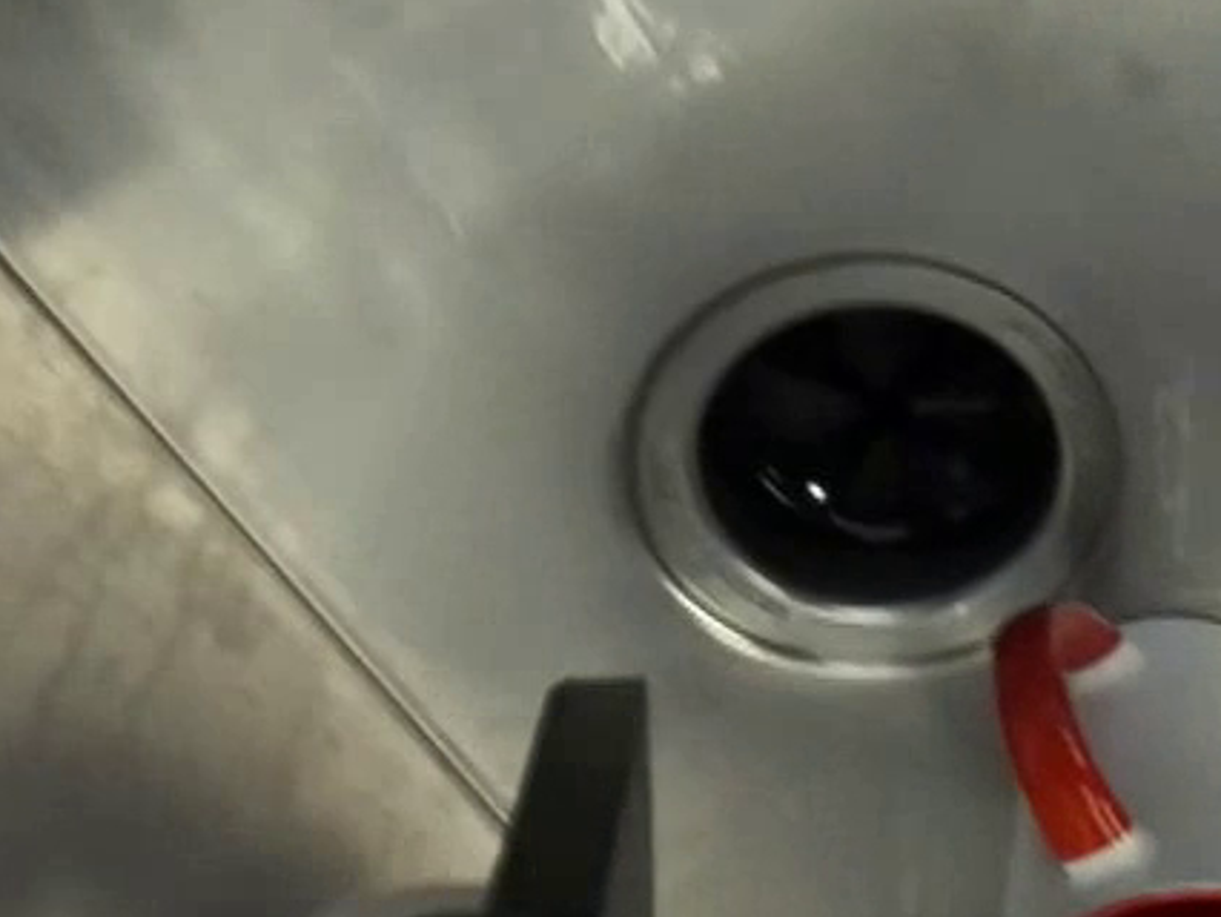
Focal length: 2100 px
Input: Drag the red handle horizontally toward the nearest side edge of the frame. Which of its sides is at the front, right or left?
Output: right
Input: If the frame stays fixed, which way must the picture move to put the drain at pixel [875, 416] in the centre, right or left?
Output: left
